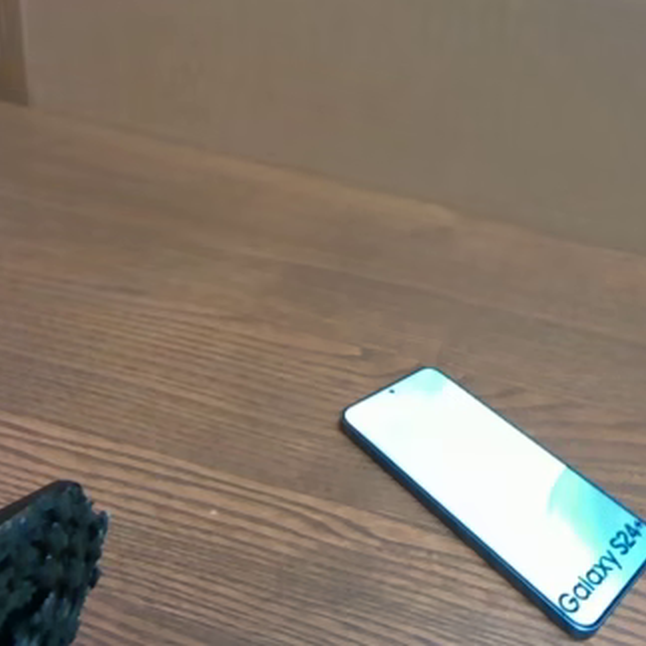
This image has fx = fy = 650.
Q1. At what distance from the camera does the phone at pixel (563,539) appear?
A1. 297 millimeters

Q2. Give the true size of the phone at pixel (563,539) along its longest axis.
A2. 156 millimeters

